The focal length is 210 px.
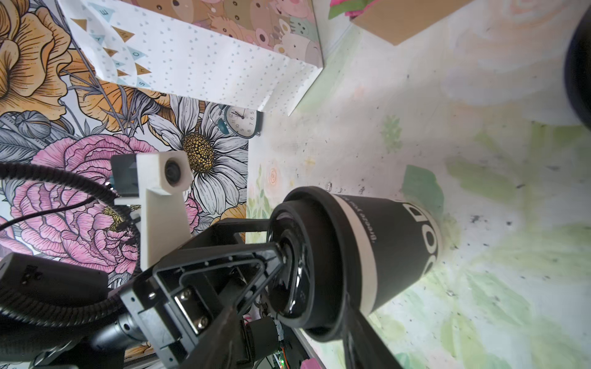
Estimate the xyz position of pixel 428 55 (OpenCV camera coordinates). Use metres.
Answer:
(0.116, -0.107, 0.173)

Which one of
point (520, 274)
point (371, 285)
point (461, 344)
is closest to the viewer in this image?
point (371, 285)

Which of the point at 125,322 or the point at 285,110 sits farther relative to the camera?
the point at 285,110

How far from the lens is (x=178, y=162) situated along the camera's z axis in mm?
169

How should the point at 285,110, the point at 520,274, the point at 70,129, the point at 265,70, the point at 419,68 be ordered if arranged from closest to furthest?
the point at 520,274 → the point at 419,68 → the point at 265,70 → the point at 285,110 → the point at 70,129

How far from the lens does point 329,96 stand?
28.3cm

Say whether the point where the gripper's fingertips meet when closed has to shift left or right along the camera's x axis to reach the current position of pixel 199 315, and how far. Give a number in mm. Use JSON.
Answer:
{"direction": "left", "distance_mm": 61}

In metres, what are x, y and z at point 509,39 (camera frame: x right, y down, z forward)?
(0.140, -0.091, 0.132)

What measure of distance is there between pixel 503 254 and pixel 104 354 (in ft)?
1.047

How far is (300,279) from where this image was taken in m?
0.116

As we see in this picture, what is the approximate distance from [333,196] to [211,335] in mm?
89

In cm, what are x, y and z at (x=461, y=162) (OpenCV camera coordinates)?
(12.9, -2.1, 15.5)

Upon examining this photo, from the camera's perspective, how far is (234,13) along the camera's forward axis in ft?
0.777

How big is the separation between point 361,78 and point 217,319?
25.1cm

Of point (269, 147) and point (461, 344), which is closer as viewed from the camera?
point (461, 344)

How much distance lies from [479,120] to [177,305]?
23.6 centimetres

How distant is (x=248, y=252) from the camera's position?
0.436 ft

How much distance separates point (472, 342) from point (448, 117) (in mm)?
159

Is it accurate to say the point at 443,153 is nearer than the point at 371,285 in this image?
No

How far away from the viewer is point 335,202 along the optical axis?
0.395ft

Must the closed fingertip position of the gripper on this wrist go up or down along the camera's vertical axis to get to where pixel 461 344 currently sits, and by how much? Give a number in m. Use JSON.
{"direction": "down", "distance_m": 0.058}

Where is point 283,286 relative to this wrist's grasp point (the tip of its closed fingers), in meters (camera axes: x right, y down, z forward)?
(-0.005, 0.006, 0.039)

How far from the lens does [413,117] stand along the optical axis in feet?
0.607

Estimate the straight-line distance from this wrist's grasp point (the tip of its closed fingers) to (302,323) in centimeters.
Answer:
2.3

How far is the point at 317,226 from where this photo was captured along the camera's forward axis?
0.115 metres

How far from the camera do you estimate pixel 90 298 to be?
159mm

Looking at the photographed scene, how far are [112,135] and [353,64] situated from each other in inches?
21.50
